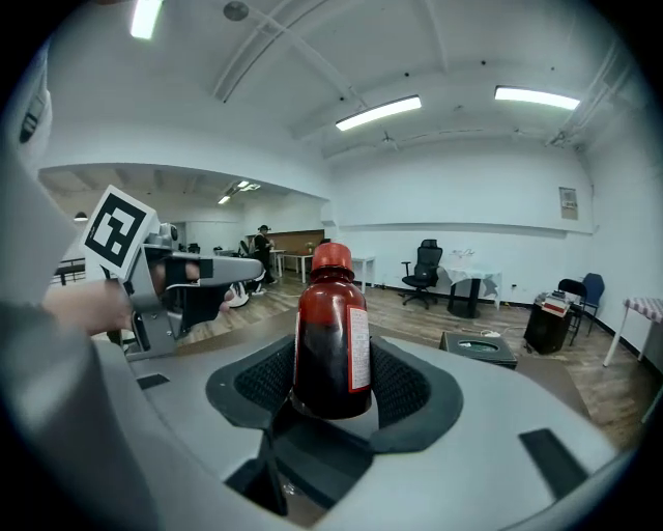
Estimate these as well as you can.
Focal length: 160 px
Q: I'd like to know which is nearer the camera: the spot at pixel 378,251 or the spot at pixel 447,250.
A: the spot at pixel 447,250
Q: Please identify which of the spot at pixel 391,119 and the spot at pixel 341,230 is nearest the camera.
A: the spot at pixel 391,119
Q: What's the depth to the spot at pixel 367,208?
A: ~3.65 meters
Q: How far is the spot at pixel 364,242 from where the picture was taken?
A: ~3.87 meters
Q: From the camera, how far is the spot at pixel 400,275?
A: ~3.41 meters
